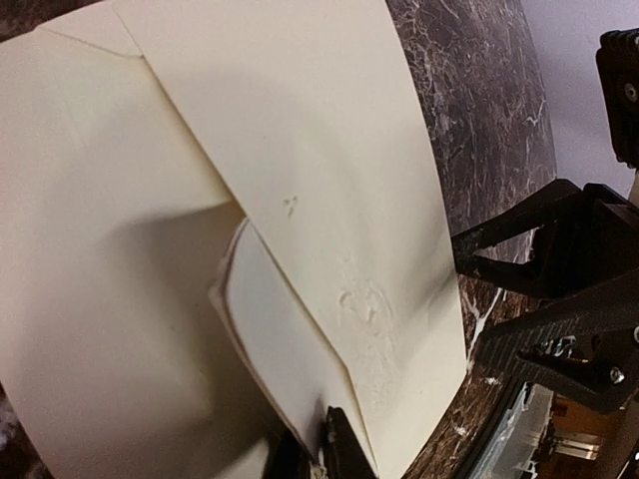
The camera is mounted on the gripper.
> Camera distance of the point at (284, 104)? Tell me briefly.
The point at (284, 104) has a depth from the camera of 3.6 in.
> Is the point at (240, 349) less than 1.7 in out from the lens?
No.
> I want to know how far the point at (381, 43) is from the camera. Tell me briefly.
Along the camera's viewing axis, the point at (381, 43) is 4.8 in out.
